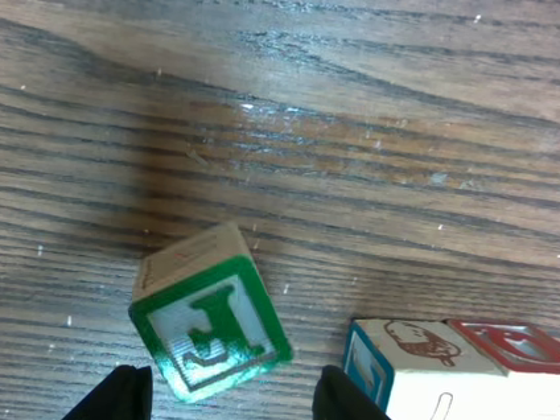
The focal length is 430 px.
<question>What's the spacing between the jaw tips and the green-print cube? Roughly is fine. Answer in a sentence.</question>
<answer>The green-print cube lies roughly 0.02 meters from the fingertips.</answer>
